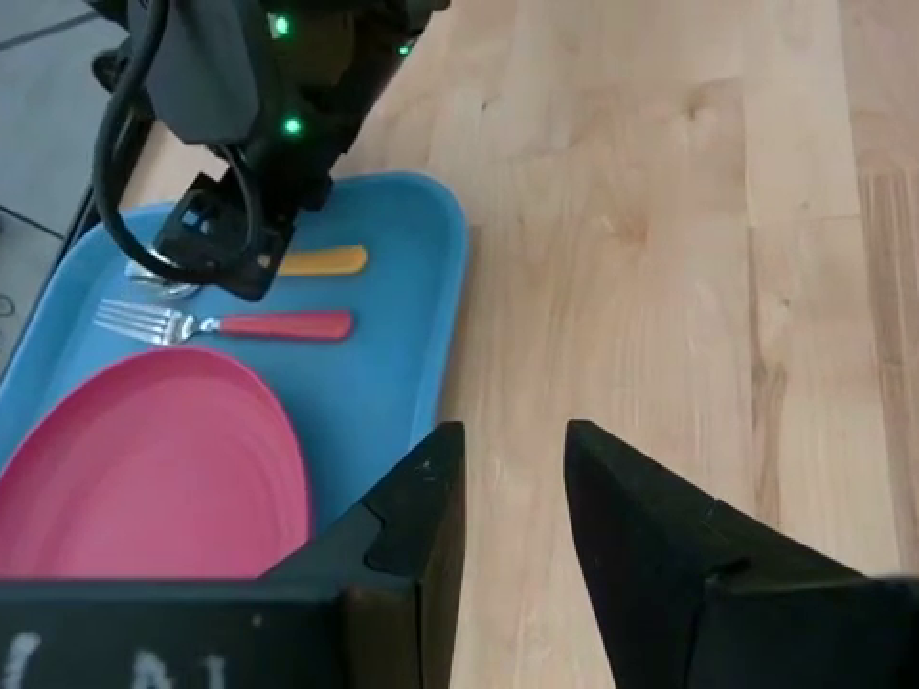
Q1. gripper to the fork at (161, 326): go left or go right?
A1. left

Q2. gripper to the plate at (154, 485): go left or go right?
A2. left

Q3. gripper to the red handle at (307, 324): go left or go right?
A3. left

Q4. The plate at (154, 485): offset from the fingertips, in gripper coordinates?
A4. 194 millimetres to the left, 147 millimetres down, 224 millimetres forward

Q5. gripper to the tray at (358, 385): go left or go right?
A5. left

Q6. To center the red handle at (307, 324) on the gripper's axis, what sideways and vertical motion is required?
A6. 102 millimetres to the left, 57 millimetres down

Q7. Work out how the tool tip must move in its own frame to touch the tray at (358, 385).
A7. 67 millimetres to the left, 81 millimetres down, 222 millimetres forward

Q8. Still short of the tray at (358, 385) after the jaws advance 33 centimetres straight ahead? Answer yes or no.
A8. no

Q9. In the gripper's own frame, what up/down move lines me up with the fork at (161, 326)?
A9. 77 millimetres down

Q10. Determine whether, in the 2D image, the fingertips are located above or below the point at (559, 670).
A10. above

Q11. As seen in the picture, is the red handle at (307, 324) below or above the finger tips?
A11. above

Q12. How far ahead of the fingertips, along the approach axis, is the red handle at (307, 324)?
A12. 259 millimetres

